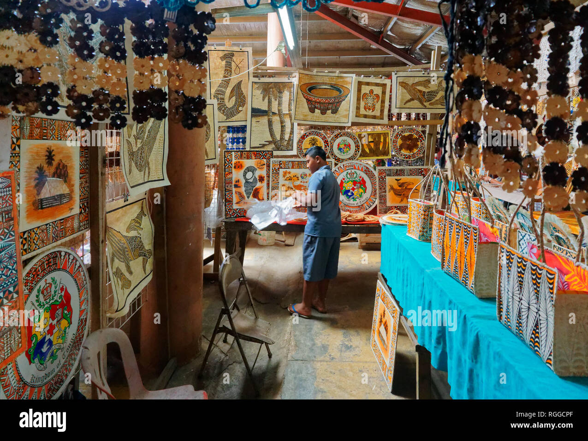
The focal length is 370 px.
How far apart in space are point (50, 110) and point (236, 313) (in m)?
2.71

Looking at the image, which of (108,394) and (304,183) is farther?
(304,183)

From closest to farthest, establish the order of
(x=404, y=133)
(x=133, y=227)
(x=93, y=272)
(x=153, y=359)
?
(x=93, y=272) → (x=133, y=227) → (x=153, y=359) → (x=404, y=133)

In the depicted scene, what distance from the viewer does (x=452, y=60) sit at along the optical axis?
96cm

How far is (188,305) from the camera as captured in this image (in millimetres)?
3132

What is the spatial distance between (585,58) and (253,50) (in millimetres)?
8382

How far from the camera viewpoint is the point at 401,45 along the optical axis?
281 inches

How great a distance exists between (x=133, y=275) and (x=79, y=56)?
1523 millimetres

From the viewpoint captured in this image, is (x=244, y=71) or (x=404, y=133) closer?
(x=244, y=71)

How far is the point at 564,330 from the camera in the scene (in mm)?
1181

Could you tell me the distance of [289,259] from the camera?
21.0 ft

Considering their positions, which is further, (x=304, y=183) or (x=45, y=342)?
(x=304, y=183)

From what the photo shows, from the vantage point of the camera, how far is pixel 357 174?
4.91m

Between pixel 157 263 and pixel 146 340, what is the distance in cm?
60

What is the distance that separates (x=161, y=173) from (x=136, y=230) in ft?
1.33

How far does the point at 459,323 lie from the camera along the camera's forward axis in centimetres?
175

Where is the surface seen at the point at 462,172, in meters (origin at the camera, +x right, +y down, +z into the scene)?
(0.45, -0.13, 0.97)

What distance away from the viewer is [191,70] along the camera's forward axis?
3.59 ft

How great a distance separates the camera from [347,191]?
495 centimetres

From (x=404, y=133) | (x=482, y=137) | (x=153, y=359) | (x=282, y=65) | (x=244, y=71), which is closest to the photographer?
(x=482, y=137)

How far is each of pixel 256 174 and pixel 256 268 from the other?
1.76m

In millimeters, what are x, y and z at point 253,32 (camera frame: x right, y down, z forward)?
(-795, -3681, 7212)

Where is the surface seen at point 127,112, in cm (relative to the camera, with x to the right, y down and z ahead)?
(-73, -47, 162)
